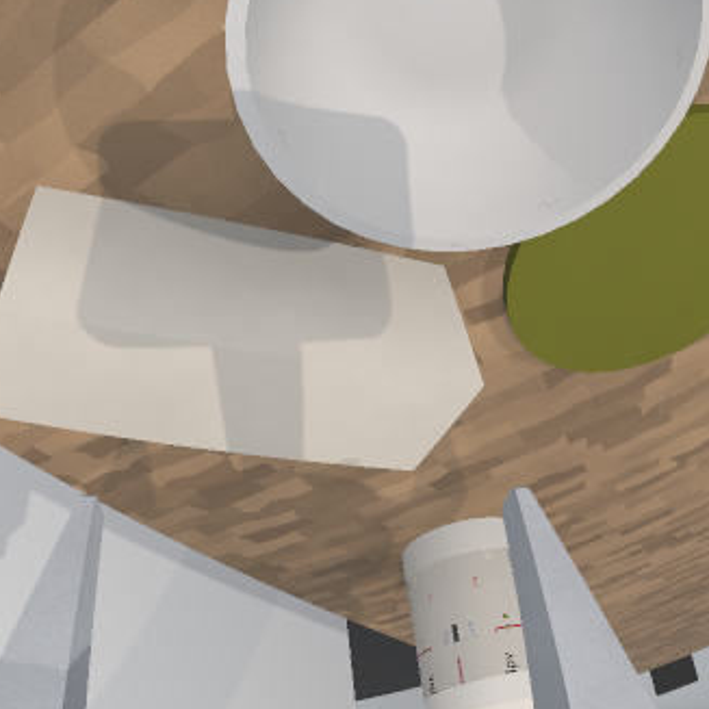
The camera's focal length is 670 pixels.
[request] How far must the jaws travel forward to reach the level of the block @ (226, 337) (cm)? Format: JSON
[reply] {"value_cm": 2.1}
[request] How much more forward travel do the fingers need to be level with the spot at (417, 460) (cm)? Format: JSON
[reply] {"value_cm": 2.1}
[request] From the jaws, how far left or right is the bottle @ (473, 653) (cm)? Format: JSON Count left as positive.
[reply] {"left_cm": -7.3}
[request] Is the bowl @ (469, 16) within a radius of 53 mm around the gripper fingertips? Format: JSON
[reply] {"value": false}
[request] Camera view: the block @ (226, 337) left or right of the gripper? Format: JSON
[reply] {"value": "left"}
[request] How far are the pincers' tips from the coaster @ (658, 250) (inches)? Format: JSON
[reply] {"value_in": 4.5}
